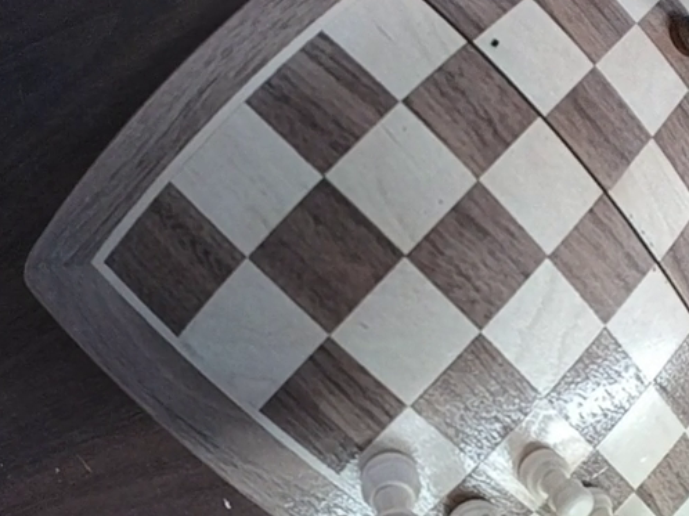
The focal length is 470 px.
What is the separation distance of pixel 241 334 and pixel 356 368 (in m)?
0.033

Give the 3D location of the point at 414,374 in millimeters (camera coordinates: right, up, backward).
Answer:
(19, -32, -127)

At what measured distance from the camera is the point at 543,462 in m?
0.122

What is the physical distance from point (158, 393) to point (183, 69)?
0.302 ft

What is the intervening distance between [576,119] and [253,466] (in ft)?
0.467

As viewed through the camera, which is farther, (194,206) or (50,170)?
(50,170)

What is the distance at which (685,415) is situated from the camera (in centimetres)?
13.1

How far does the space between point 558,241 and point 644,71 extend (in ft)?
0.231

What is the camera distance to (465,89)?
0.408 ft

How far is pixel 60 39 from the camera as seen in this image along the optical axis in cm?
14.3

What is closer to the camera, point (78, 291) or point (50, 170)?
point (78, 291)

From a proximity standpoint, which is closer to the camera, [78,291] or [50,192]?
[78,291]

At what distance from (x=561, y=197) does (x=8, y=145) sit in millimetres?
193

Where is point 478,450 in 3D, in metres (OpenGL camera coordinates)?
(0.040, -0.058, -0.128)

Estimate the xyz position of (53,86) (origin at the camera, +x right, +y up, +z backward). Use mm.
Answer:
(-109, 65, -144)

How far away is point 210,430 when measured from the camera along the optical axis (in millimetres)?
125

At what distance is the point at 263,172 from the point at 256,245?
20mm

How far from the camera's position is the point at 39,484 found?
0.148 metres

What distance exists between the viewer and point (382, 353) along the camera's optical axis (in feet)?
0.414

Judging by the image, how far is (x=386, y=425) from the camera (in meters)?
0.127

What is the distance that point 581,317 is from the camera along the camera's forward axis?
128 millimetres
